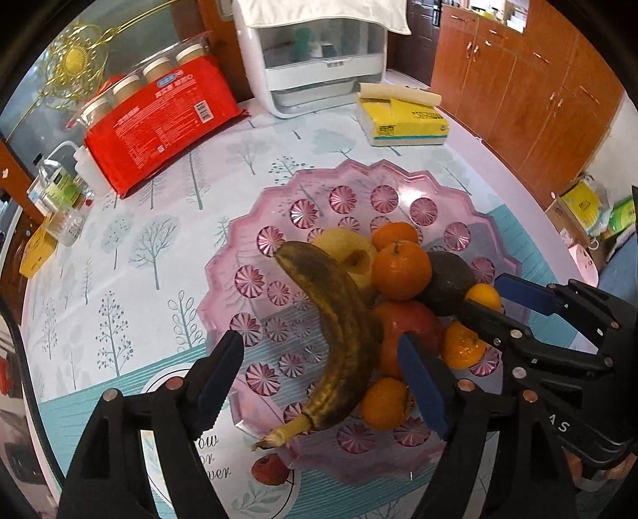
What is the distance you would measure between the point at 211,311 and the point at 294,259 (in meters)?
0.079

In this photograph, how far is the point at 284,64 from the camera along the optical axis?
283 mm

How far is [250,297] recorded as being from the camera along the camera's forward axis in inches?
7.99

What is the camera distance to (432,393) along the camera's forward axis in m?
0.075

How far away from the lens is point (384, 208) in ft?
0.791

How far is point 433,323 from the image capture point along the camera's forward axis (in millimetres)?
163

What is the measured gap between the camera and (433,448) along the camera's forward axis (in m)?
0.122

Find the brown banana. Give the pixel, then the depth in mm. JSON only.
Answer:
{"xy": [338, 339], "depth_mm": 154}

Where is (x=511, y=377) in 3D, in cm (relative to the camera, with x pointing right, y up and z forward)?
(8.4, -4.6, 7.3)

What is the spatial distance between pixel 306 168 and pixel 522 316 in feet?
1.034

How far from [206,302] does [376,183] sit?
0.193 metres

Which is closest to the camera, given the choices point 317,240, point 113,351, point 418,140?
point 317,240

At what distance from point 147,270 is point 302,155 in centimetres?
27.5

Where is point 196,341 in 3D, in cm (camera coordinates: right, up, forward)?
(-12.8, -7.4, 22.9)

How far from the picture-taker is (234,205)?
11.98 inches

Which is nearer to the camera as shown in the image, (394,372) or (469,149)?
(394,372)

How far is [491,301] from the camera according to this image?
0.460ft

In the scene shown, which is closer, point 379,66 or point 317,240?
point 317,240
